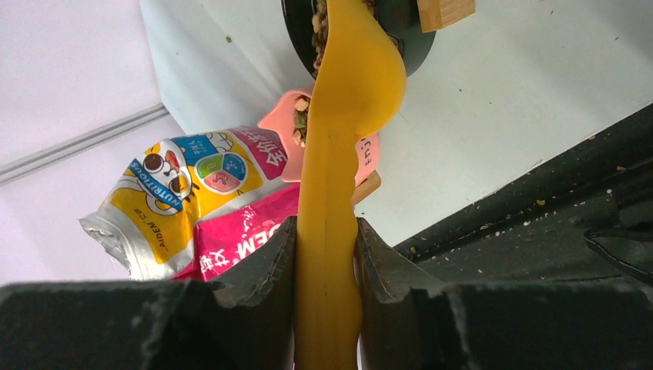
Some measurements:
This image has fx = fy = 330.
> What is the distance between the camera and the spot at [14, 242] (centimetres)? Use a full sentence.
From where the picture was taken, the spot at [14, 242] is about 77.0 centimetres away.
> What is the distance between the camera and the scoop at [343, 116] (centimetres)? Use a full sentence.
From where the picture was taken, the scoop at [343, 116] is about 14.7 centimetres away.
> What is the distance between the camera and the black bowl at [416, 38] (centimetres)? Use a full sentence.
From where the picture was taken, the black bowl at [416, 38] is about 21.7 centimetres away.
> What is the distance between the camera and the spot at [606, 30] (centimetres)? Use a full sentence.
From where the picture was taken, the spot at [606, 30] is about 17.8 centimetres away.
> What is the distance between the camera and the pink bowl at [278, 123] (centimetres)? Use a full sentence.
From where the picture was taken, the pink bowl at [278, 123] is about 38.7 centimetres away.
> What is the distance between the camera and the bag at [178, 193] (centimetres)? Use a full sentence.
From where the picture was taken, the bag at [178, 193] is about 40.9 centimetres away.
